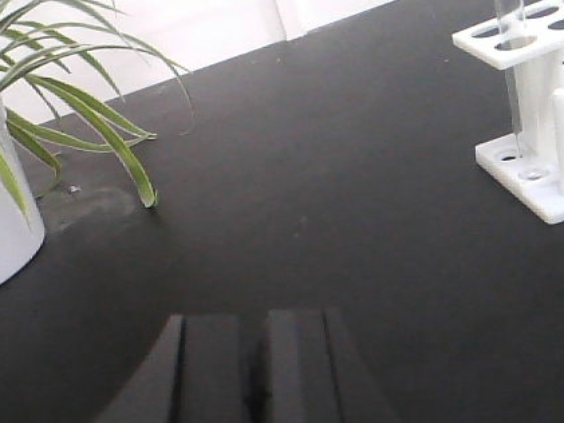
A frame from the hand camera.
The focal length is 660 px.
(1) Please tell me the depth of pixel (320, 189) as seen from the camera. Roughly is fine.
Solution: Estimated at 50 centimetres.
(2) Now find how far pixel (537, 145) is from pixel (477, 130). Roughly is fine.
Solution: Straight line: 9 centimetres.
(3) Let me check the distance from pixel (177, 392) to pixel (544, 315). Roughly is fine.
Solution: Around 28 centimetres.
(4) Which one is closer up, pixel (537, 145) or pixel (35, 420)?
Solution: The nearer one is pixel (35, 420).
